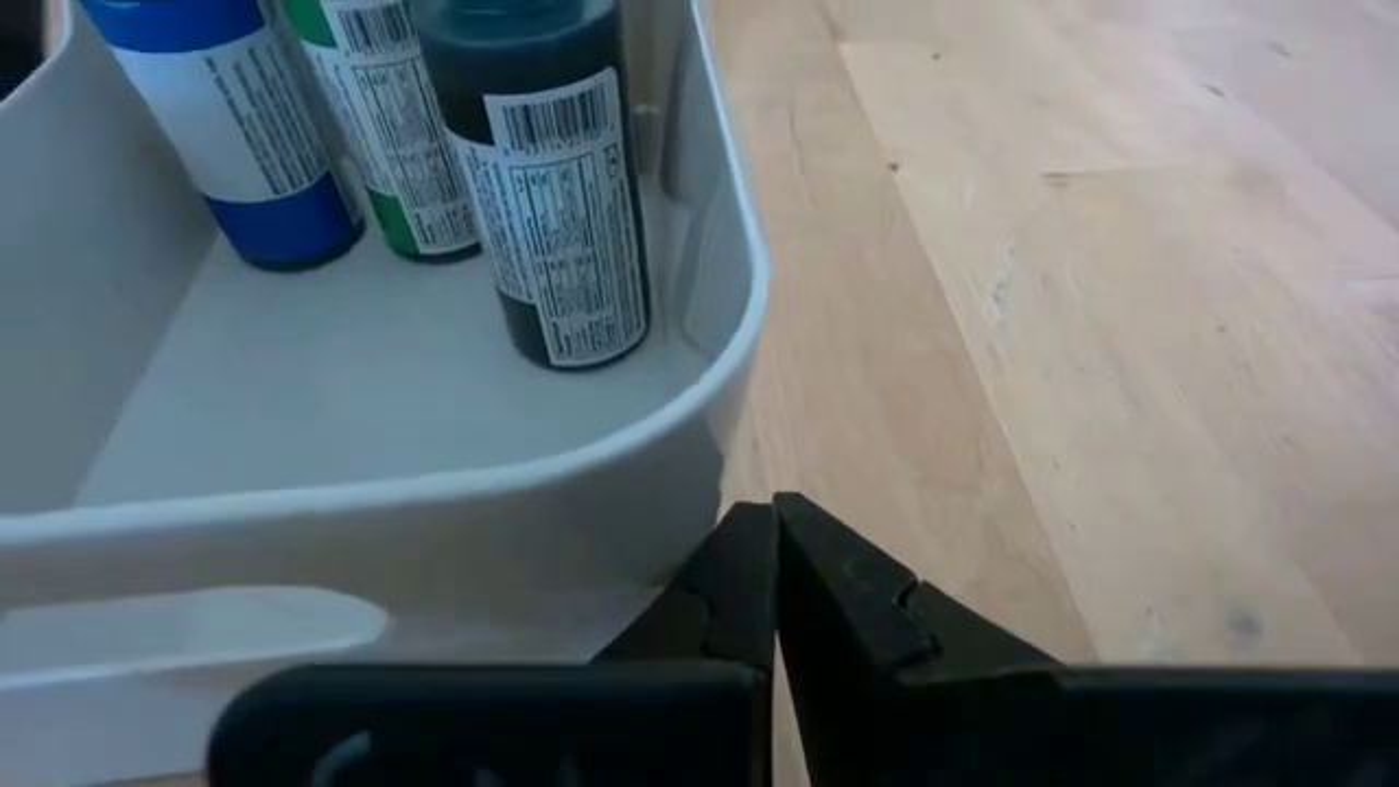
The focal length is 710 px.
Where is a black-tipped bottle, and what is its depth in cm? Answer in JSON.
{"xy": [527, 75], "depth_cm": 11.5}
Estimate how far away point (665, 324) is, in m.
0.174
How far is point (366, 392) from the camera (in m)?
0.162
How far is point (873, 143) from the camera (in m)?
0.240
